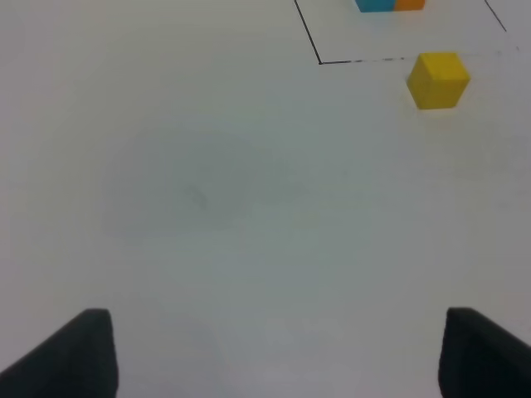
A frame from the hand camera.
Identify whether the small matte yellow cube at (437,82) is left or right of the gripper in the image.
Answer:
right
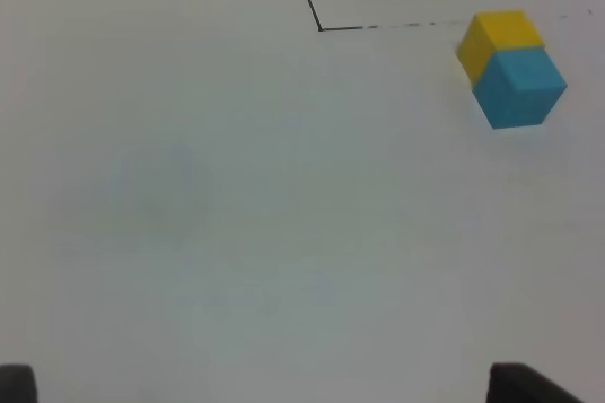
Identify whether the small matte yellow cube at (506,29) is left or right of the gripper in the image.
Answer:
right
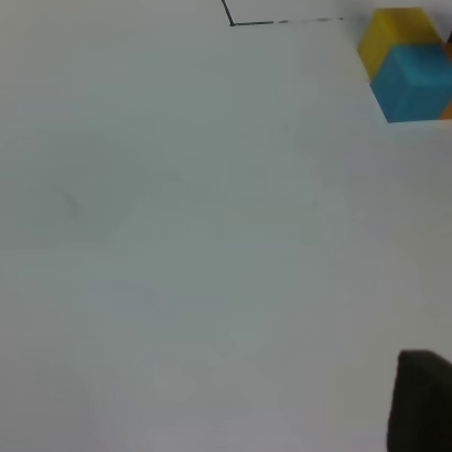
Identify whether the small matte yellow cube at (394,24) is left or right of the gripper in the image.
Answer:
right
